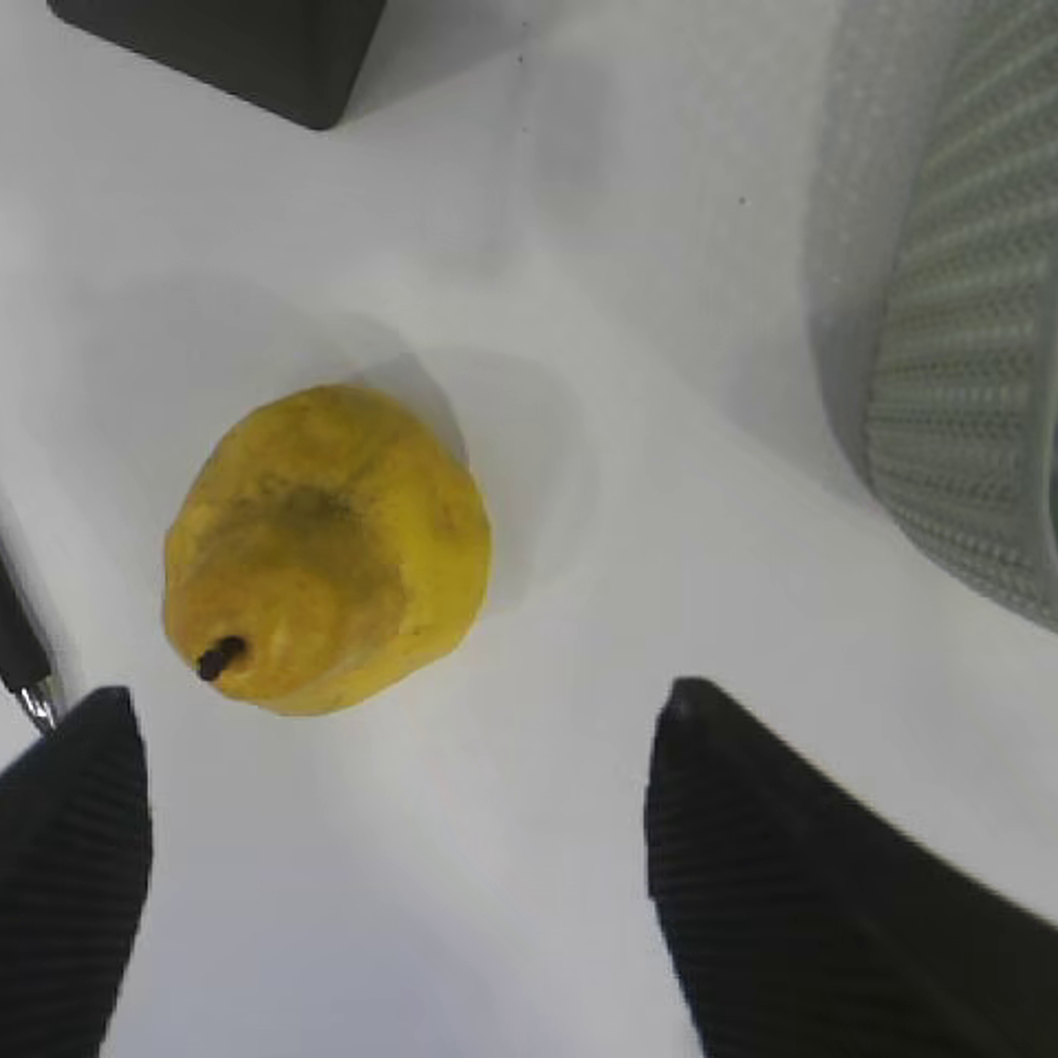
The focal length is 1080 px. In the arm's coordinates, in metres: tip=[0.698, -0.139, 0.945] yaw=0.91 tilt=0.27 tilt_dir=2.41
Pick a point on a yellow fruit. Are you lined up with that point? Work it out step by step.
Yellow fruit: pixel (327, 549)
Going straight down, the gripper lands at: (375, 552)
Error right in the image ≈ -0.009 m
Error up in the image ≈ 0.002 m
Image right, in the arm's axes = (cos(yaw), sin(yaw)) = (cos(0.91), sin(0.91)) = (0.614, 0.790)
Image up, in the arm's axes = (-sin(yaw), cos(yaw)) = (-0.790, 0.614)
Move = error right * image right + error up * image up = -0.009 * (0.614, 0.790) + 0.002 * (-0.790, 0.614) = (-0.007, -0.006) m
New position = tip + move = (0.698, -0.139) + (-0.007, -0.006) = (0.691, -0.145) m
Length of the move = sqrt((-0.007)^2 + (-0.006)^2) = 0.009 m
Lined up (within 0.02 m)? 0.009 < 0.02, so yes
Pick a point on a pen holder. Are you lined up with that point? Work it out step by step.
Pen holder: pixel (988, 373)
Going straight down, the gripper lands at: (375, 552)
Error right in the image ≈ 0.115 m
Error up in the image ≈ 0.033 m
Image right, in the arm's axes = (cos(yaw), sin(yaw)) = (cos(0.91), sin(0.91)) = (0.614, 0.790)
Image up, in the arm's axes = (-sin(yaw), cos(yaw)) = (-0.790, 0.614)
Move = error right * image right + error up * image up = 0.115 * (0.614, 0.790) + 0.033 * (-0.790, 0.614) = (0.045, 0.111) m
New position = tip + move = (0.698, -0.139) + (0.045, 0.111) = (0.743, -0.028) m
Length of the move = sqrt(0.045^2 + 0.111^2) = 0.120 m
Lined up (within 0.02 m)? 0.120 >= 0.02, so no
